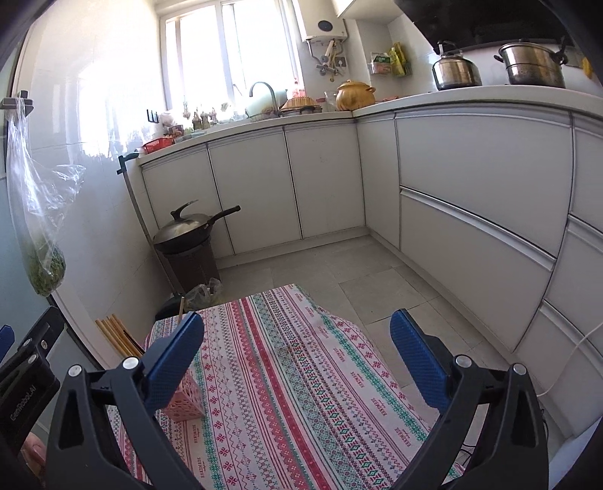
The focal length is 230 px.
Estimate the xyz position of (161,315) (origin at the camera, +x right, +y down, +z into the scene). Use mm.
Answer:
(-643, 310, 933)

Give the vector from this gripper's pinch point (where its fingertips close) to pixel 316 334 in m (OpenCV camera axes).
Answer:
(0.039, 0.147, 0.353)

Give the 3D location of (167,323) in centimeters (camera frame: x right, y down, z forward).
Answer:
(-37.7, 21.6, 57.7)

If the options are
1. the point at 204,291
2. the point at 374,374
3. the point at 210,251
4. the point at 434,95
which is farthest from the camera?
the point at 210,251

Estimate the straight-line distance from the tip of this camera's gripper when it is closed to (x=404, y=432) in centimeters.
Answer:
31.5

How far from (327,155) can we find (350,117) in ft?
0.846

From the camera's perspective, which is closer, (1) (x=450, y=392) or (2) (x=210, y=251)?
(1) (x=450, y=392)

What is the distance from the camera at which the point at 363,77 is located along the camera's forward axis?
4.202ft

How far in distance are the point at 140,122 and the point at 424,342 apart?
157.6 cm

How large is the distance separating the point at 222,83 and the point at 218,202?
1.099m

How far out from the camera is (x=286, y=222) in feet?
4.294

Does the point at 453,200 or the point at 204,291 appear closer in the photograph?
the point at 453,200

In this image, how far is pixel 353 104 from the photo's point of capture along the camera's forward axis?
1.036 m

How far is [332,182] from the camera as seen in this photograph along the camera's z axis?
4.131 ft

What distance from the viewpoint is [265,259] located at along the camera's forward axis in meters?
1.394

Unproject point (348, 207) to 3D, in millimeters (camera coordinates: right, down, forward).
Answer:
(298, -247, 1342)

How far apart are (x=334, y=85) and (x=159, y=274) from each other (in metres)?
1.780

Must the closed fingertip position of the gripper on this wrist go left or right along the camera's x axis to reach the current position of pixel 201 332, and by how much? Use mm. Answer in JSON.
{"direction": "left", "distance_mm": 49}

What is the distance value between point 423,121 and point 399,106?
0.126 m

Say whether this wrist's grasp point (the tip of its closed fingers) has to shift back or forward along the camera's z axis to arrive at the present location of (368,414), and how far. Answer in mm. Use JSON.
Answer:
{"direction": "forward", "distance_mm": 165}

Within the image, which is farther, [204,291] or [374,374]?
[204,291]

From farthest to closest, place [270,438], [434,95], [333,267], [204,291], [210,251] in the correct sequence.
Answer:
[333,267] → [210,251] → [204,291] → [434,95] → [270,438]

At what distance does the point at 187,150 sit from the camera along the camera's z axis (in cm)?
103.2

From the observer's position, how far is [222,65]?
1353mm

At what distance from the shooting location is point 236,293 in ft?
3.736

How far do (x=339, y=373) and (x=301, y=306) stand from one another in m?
0.216

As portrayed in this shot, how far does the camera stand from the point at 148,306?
88.6cm
